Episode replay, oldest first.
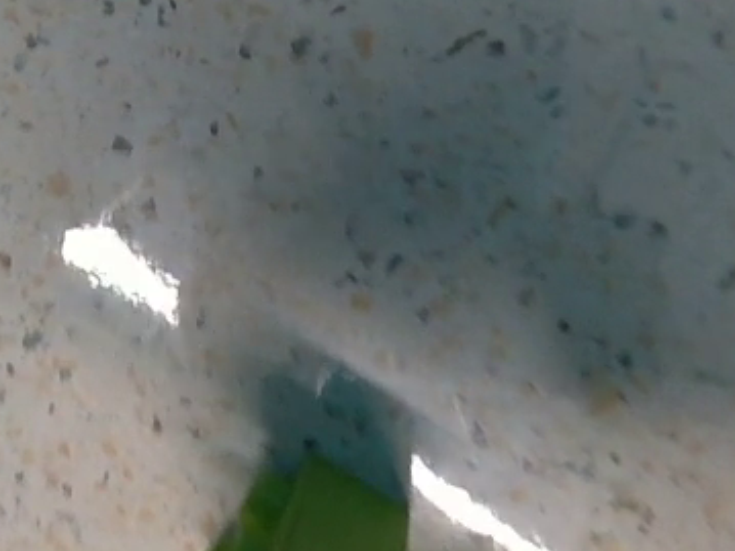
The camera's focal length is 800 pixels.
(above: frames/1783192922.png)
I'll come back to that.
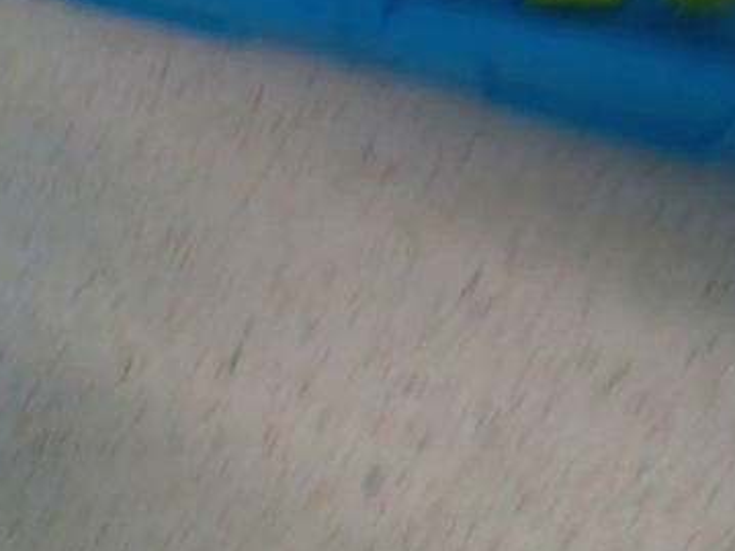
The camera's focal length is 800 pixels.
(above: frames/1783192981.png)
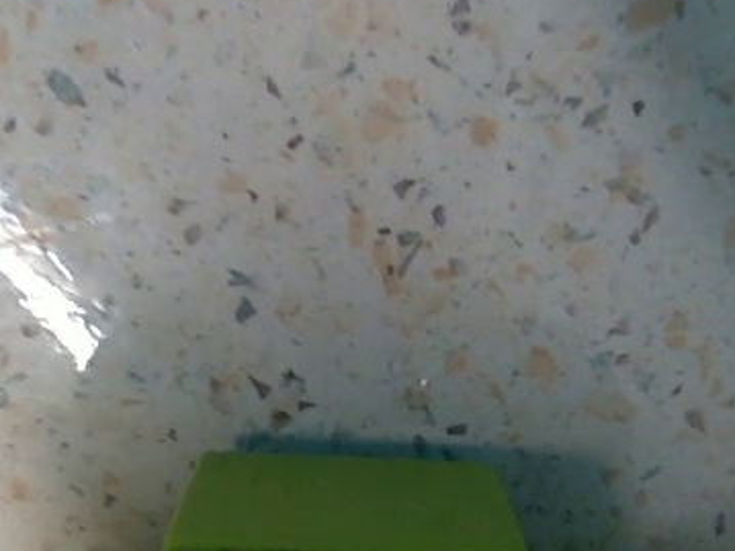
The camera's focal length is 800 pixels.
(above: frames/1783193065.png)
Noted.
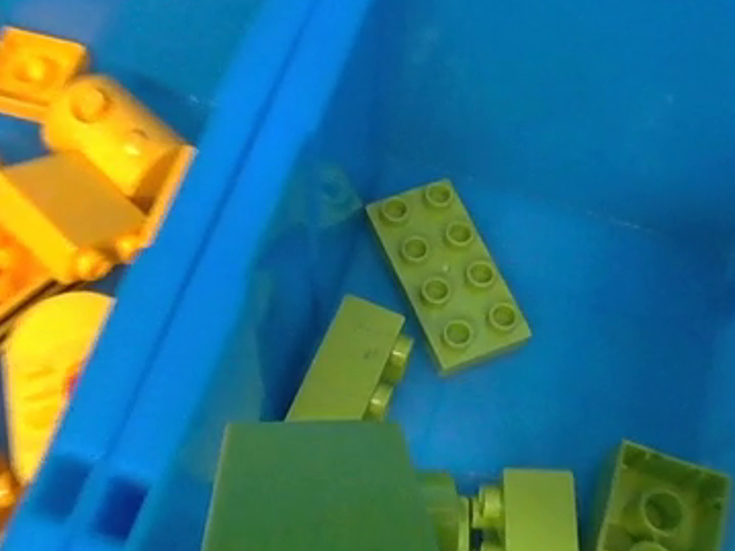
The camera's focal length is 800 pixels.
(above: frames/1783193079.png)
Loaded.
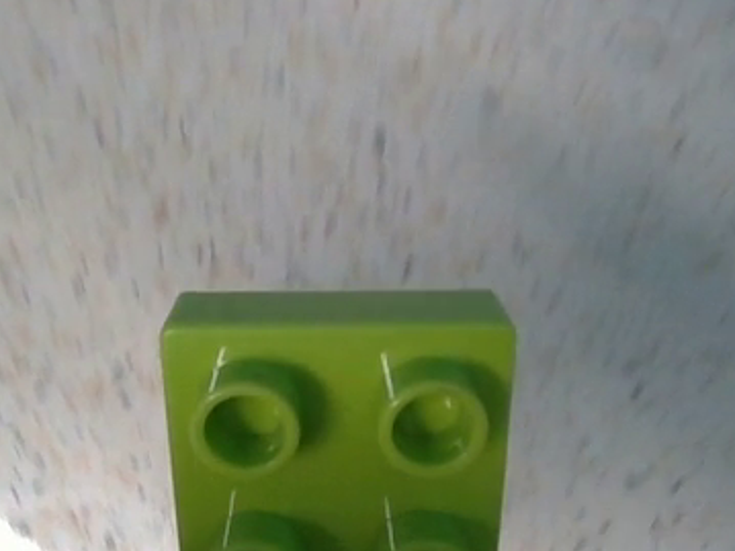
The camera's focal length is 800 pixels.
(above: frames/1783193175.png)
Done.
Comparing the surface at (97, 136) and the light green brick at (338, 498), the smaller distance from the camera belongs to the light green brick at (338, 498).
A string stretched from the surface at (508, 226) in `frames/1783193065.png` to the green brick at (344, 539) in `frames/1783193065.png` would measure 36mm.
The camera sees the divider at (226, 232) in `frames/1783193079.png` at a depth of 154mm.
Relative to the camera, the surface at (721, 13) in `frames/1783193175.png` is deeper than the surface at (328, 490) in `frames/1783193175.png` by 116mm.
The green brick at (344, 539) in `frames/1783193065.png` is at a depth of 74mm.
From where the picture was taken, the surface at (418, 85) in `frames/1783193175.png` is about 185mm away.
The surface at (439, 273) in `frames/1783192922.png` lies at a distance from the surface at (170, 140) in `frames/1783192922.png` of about 42mm.
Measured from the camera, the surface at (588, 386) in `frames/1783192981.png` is 259mm away.
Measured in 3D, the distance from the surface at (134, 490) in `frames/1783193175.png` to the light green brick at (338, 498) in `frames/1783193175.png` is 117mm.
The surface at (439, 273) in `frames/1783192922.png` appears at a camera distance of 114mm.
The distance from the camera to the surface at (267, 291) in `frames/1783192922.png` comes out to 117mm.
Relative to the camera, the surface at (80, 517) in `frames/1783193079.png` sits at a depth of 129mm.
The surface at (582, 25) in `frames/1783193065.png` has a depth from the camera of 82mm.
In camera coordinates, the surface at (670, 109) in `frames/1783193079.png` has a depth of 235mm.
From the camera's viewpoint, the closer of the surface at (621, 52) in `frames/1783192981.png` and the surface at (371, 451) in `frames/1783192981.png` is the surface at (621, 52) in `frames/1783192981.png`.
